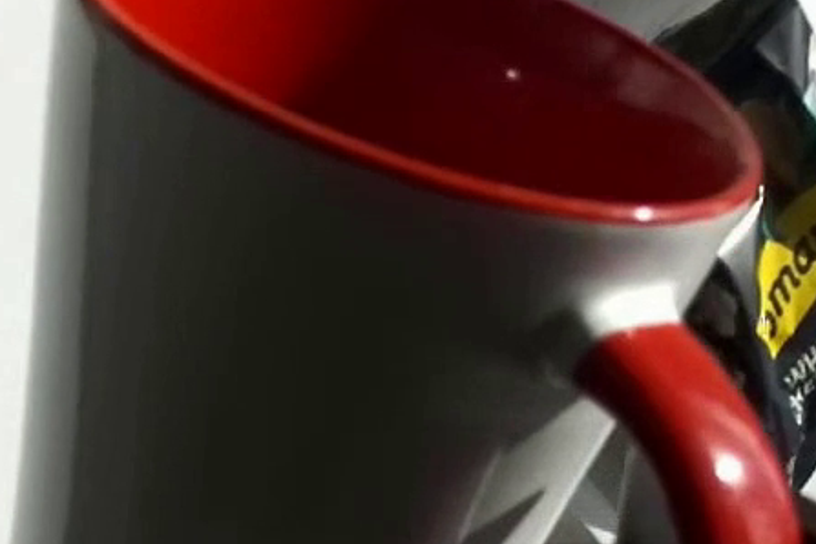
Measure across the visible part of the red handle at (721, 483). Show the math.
Real size ~ 1.2 cm
Opposite edges: (671, 507), (779, 458)
Size in the image = sqrt((779 - 671)**2 + (507 - 458)**2) = 119 px
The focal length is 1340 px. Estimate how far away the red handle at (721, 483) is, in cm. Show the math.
Depth = focal length * real size / size in the image = 1340 * 1.2 / 119 = 13.5 cm
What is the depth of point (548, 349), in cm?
13.8
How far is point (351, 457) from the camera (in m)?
0.14
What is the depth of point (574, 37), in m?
0.19
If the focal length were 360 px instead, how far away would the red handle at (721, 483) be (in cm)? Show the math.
Depth = focal length * real size / size in the image = 360 * 1.2 / 119 = 3.6 cm
